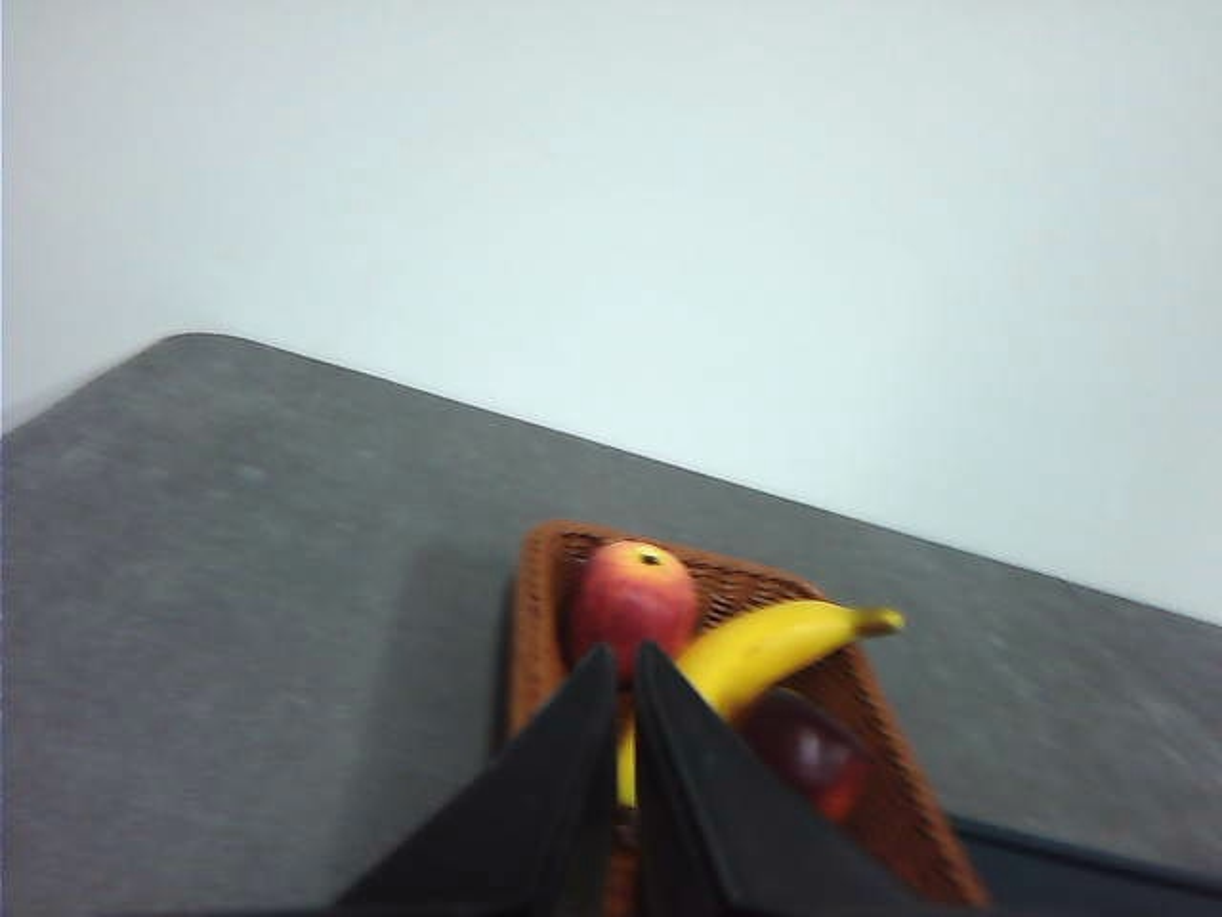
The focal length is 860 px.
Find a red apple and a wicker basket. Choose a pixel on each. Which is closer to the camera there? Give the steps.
Red apple: at (634, 597), depth: about 44.2 cm
Wicker basket: at (898, 820), depth: about 39.0 cm
Compare the depths: 39.0 < 44.2
Answer: wicker basket
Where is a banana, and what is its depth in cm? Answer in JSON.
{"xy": [736, 660], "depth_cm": 44.7}
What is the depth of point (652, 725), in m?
0.10
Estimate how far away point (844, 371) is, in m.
0.77
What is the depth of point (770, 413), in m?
0.78
